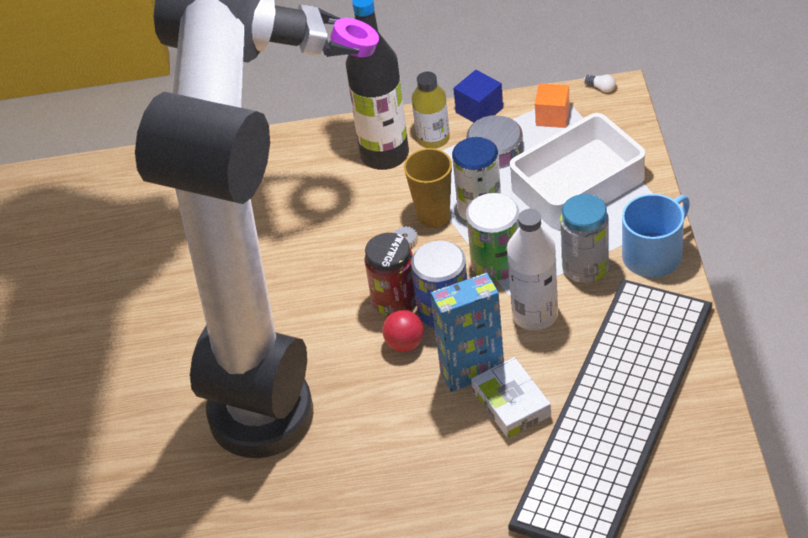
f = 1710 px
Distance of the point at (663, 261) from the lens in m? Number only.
2.39
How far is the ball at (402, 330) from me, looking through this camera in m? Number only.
2.32
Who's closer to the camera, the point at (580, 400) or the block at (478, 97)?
point at (580, 400)
